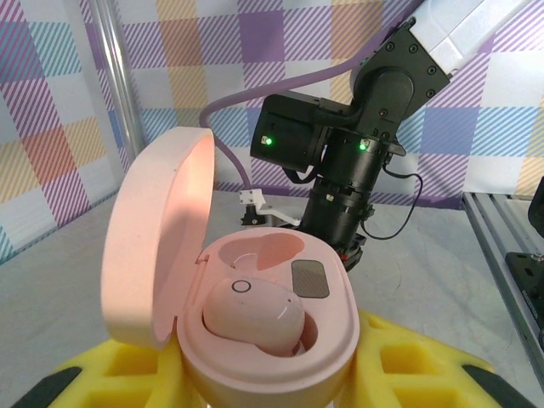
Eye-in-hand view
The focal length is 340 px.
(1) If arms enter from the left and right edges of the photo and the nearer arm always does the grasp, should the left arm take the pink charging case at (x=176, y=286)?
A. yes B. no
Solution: A
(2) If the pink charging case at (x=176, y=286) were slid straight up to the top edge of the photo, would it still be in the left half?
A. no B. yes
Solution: B
